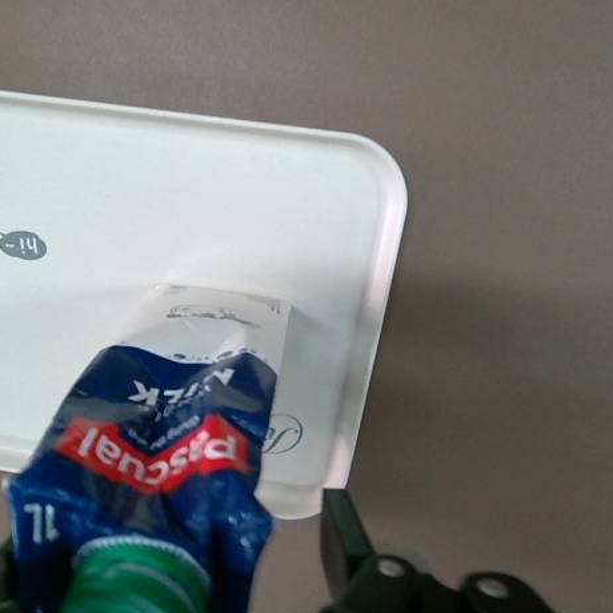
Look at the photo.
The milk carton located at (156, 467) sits 0.046 m from the gripper's fingertips.
